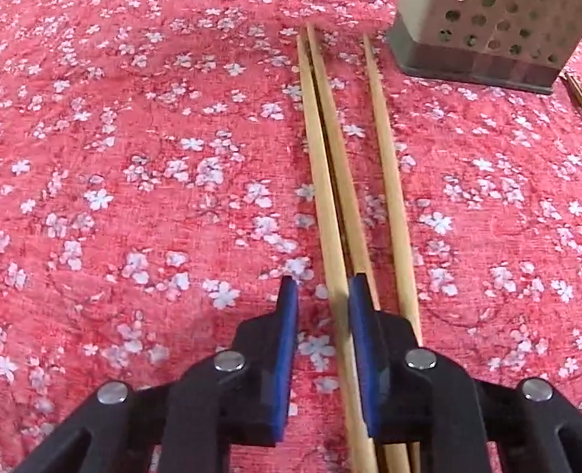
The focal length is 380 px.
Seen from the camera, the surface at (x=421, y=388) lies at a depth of 2.5 in.
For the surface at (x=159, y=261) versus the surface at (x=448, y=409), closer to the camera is the surface at (x=448, y=409).
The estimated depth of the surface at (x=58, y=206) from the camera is 5.9 in.
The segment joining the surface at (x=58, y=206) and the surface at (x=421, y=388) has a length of 6.3 in.
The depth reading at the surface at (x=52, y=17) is 9.4 in.
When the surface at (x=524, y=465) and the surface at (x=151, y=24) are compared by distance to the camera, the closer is the surface at (x=524, y=465).
